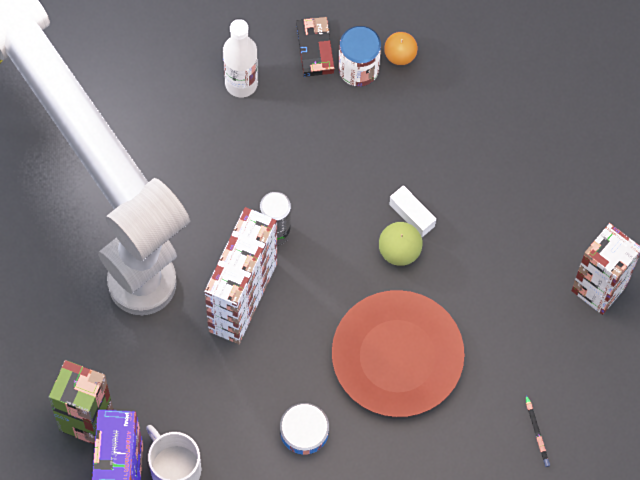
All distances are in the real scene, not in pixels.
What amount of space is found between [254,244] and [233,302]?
0.358 ft

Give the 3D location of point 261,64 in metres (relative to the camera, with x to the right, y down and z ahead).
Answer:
(-0.108, -0.323, 4.281)

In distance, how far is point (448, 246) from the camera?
4.161 m

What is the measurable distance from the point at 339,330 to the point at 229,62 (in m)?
0.515

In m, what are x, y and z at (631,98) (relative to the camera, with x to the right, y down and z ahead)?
(0.571, -0.260, 4.268)

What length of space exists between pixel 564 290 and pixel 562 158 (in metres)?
0.254

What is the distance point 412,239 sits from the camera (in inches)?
161.11

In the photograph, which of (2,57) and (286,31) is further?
(286,31)

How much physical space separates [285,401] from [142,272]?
13.65 inches

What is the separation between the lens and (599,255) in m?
3.947

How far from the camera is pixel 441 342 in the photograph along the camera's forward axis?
4088 millimetres

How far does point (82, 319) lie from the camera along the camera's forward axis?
4102mm

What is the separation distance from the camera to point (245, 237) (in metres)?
3.929

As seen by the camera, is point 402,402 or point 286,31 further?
point 286,31

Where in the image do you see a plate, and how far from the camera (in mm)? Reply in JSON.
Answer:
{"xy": [398, 353], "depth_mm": 4084}

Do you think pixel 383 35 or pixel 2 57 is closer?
pixel 2 57

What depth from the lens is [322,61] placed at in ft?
13.978

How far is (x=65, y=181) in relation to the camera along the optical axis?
4.194 m
